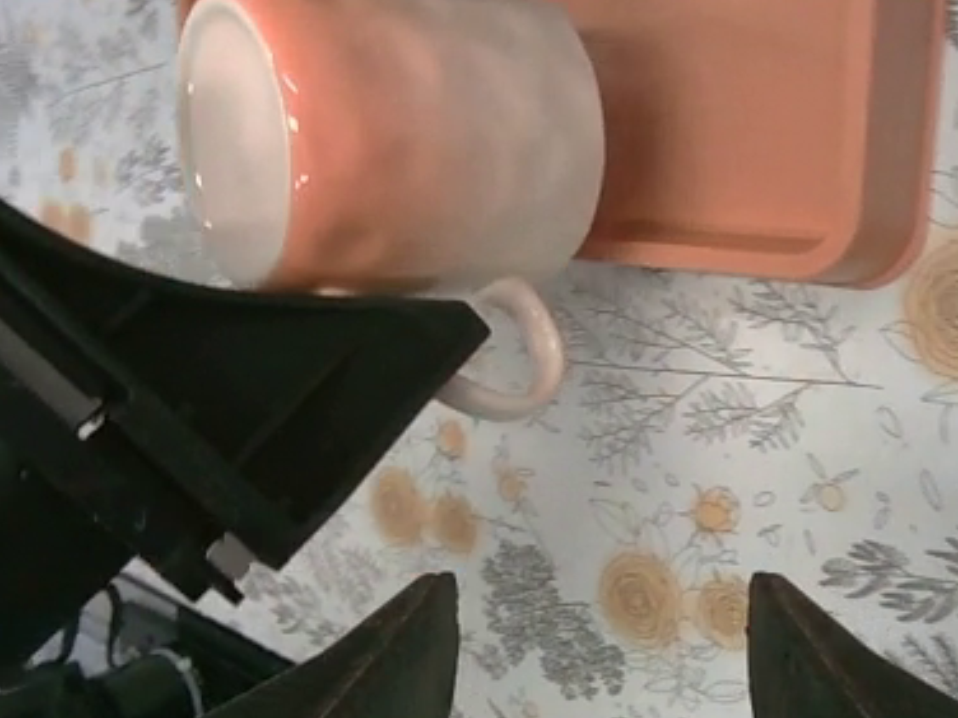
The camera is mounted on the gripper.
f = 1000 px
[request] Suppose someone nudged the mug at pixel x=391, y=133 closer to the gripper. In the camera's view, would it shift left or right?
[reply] right
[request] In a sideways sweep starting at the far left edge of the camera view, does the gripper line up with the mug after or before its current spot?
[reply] before
